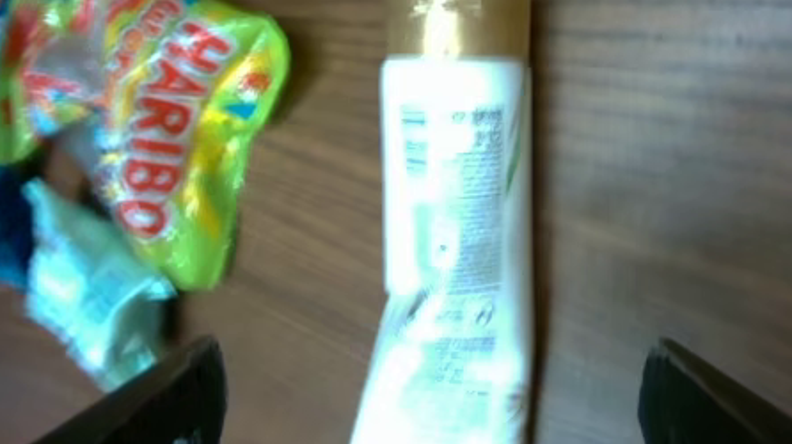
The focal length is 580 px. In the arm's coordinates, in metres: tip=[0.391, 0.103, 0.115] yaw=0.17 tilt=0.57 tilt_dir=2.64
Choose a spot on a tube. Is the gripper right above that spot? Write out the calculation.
Tube: at (444, 402)
Where the gripper would land: (584, 231)
Offset right in the image ≈ -0.040 m
Offset up in the image ≈ -0.059 m
Image right, in the arm's axes = (cos(yaw), sin(yaw)) = (cos(0.17), sin(0.17)) = (0.986, 0.169)
Image up, in the arm's axes = (-sin(yaw), cos(yaw)) = (-0.169, 0.986)
Move = offset right × image right + offset up × image up = -0.040 × (0.986, 0.169) + (-0.059) × (-0.169, 0.986) = (-0.029, -0.065) m
New position = tip + move = (0.391, 0.103) + (-0.029, -0.065) = (0.362, 0.038) m
Length of the move = √((-0.029)² + (-0.065)²) = 0.071 m
Lined up (within 0.02 m)? 0.071 ≥ 0.02, so no
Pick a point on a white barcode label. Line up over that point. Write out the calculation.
White barcode label: at (412, 118)
Where the gripper would land: (584, 231)
Offset right in the image ≈ -0.044 m
Offset up in the image ≈ 0.039 m
Image right, in the arm's axes = (cos(yaw), sin(yaw)) = (cos(0.17), sin(0.17)) = (0.986, 0.169)
Image up, in the arm's axes = (-sin(yaw), cos(yaw)) = (-0.169, 0.986)
Move = offset right × image right + offset up × image up = -0.044 × (0.986, 0.169) + 0.039 × (-0.169, 0.986) = (-0.050, 0.031) m
New position = tip + move = (0.391, 0.103) + (-0.050, 0.031) = (0.341, 0.134) m
Length of the move = √((-0.050)² + 0.031²) = 0.059 m
Lined up before the move (within 0.02 m)? 0.059 ≥ 0.02, so no
